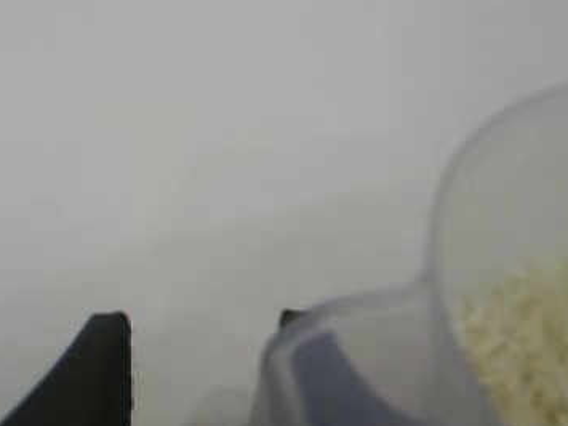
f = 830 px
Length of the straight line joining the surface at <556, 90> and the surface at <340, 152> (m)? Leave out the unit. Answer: 0.068
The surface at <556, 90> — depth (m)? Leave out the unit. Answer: 0.240
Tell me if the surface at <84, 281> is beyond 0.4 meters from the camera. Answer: No.
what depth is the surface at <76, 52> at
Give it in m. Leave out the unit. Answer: 0.234
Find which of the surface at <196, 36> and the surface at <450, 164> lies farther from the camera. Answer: surface at <196, 36>
